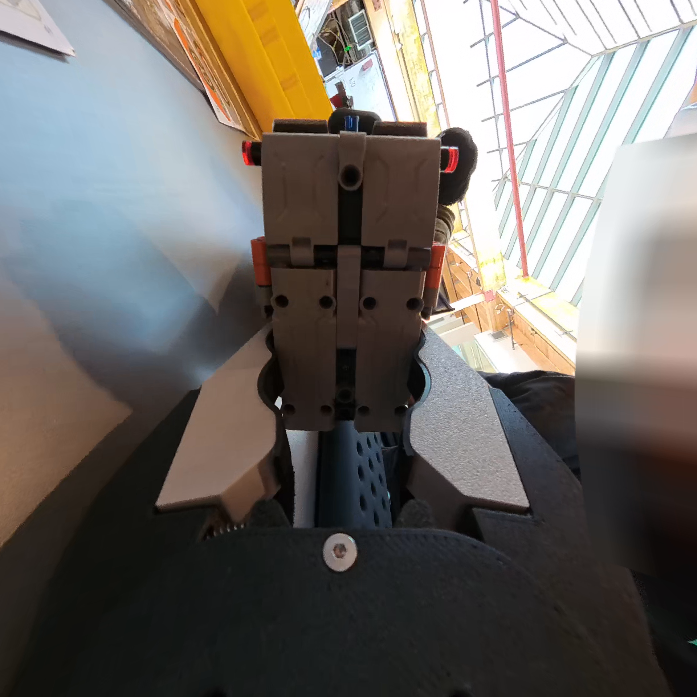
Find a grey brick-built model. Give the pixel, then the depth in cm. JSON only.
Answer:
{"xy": [301, 211], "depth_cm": 9.3}

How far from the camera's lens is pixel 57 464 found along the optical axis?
0.239 ft

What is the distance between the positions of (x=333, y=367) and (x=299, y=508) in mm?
95

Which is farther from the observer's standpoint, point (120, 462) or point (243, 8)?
point (243, 8)

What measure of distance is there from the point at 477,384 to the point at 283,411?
3.05 inches

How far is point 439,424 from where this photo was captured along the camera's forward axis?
0.079 metres

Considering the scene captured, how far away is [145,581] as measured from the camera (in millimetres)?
47

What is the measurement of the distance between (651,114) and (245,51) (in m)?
7.155

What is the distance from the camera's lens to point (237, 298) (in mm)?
185

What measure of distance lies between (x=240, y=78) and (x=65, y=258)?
44.2 centimetres

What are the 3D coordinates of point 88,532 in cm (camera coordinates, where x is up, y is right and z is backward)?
(-3.6, -5.0, -5.7)

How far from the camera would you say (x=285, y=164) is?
88 mm

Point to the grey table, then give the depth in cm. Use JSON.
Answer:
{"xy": [94, 226], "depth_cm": 10.8}

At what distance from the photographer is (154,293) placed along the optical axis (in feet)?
0.402

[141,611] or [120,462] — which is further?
[120,462]

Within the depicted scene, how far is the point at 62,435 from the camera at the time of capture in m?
0.076

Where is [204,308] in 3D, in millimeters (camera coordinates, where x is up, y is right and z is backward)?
(20, -74, -149)

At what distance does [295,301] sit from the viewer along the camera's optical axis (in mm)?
104

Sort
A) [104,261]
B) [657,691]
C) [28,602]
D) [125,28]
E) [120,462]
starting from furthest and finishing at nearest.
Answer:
[125,28] > [104,261] > [120,462] > [28,602] > [657,691]
